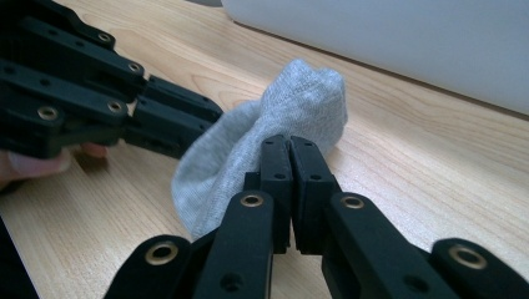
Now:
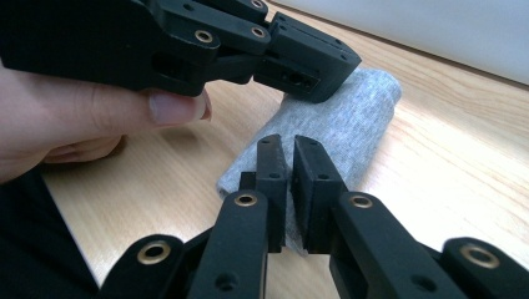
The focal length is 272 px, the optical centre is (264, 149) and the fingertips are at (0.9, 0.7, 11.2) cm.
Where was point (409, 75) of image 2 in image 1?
[372, 94]
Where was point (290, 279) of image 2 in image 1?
out of view
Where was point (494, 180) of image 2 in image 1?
[452, 199]
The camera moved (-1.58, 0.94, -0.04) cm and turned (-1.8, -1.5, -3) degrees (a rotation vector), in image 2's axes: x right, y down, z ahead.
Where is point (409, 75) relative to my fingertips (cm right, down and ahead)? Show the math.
Match in image 1: (372, 94)
Lens distortion: small
With the camera's turn undone = (372, 94) rotated by (1.8, 1.5, 3) degrees = (384, 90)
Shift in x = 384 - 409 = -25 px
Pixels from centre = 384 - 264 = 120 px
Depth = (focal length * move right - pixels from centre * move ahead) / shift = (272 * (-1.58) - 120 * (-0.04)) / (-25) = (-429.76 - (-4.8)) / (-25) = -424.96 / (-25) = 17.0 cm
Right of the camera ~ 9.2 cm
Down from the camera ~ -4.7 cm
Offset = (right, down, depth) - fingertips = (9.2, -4.7, 17.0) - (0.9, 0.7, 11.2) = (8.3, -5.4, 5.8) cm
If I closed now, would that point be between the fingertips? no
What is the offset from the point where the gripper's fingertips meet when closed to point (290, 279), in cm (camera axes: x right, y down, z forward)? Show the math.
Match in image 1: out of view, so can't triangulate
Estimated depth ~ 10.8 cm
Right of the camera = (x - centre x) * depth / focal length = (290 - 264) * 10.8 / 272 = 1.0 cm
Down from the camera = (y - centre y) * depth / focal length = (279 - 149) * 10.8 / 272 = 5.2 cm
Offset = (right, down, depth) - fingertips = (1.0, 5.2, 10.8) - (0.9, 0.7, 11.2) = (0.1, 4.5, -0.4) cm
If I closed now, would that point be between the fingertips? no
